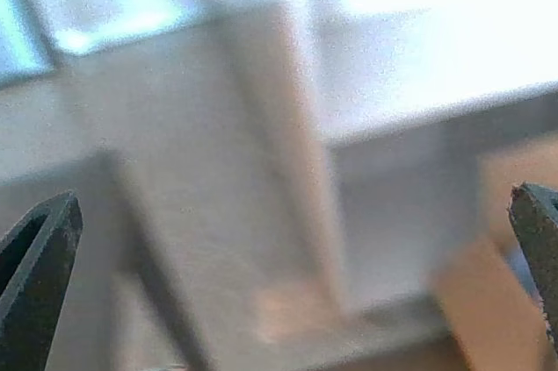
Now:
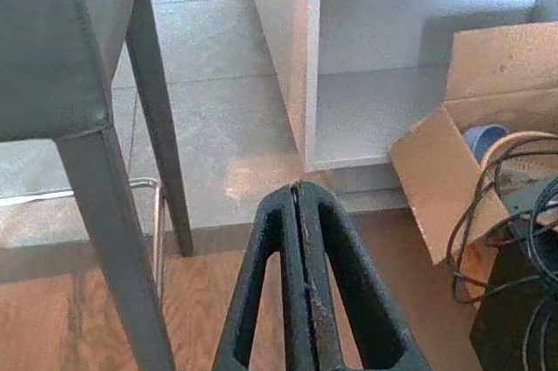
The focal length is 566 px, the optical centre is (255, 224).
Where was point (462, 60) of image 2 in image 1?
[494, 185]
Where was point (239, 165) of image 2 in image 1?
[267, 298]
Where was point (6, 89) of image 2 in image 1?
out of view
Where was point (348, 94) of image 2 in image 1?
[371, 208]
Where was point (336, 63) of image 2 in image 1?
[351, 171]
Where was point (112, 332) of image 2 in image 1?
out of view
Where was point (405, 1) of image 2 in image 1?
hidden
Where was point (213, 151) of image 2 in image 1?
[237, 283]
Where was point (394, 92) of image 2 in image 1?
[420, 198]
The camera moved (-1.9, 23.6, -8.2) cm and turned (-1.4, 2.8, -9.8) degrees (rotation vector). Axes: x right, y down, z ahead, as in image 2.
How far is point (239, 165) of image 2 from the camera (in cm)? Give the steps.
Same point in image 1: (267, 298)
Lens distortion: small
Without the rotation = (267, 298) rotated by (1.4, -2.8, 9.8) degrees = (228, 283)
Shift in y = 283 - 165 = 118 px
Pixels from centre = 283 - 224 = 59 px
Depth = (focal length * move down - pixels from centre * move ahead) / shift = (566 * 23.6 - 59 * (-8.2)) / 118 = (13357.6 - (-483.8)) / 118 = 13841.4 / 118 = 117.3 cm
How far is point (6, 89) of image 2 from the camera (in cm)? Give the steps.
Same point in image 1: out of view, so can't triangulate
Depth ~ 35.1 cm
